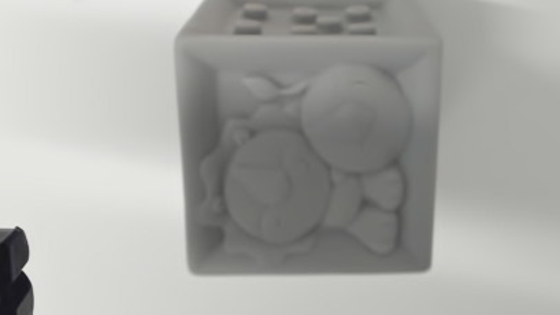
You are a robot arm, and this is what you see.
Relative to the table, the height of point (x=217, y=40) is 5.1 centimeters.
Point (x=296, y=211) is 5.1 centimeters above the table.
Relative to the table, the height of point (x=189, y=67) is 5.3 centimeters.
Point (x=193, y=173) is 5.2 centimeters above the table.
